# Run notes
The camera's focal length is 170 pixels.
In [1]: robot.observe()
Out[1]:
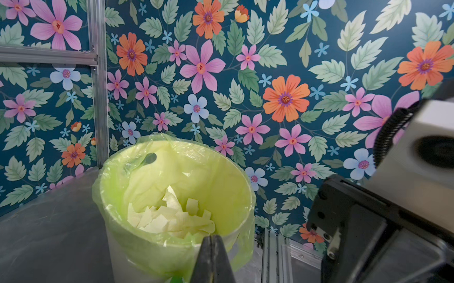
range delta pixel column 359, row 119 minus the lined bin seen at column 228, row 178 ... 7.7cm
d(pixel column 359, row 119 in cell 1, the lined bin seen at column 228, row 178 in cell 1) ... 36.8cm
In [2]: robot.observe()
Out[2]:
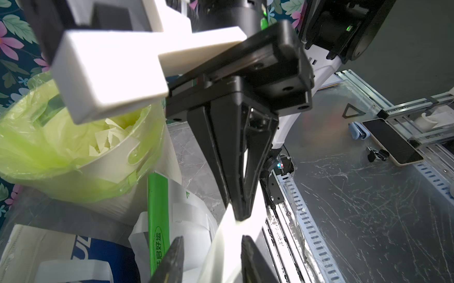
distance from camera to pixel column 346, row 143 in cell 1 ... 49.5cm
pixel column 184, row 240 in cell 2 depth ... 25.8cm
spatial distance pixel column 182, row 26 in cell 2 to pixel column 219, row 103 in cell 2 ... 4.4cm
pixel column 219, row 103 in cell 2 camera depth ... 10.8cm
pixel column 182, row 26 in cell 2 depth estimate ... 9.8cm
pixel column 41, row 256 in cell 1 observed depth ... 37.7cm
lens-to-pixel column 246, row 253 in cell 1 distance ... 25.9cm
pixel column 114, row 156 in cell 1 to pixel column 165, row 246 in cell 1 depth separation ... 9.8cm
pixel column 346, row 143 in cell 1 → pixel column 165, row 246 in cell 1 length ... 50.7cm
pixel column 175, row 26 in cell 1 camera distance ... 49.0cm
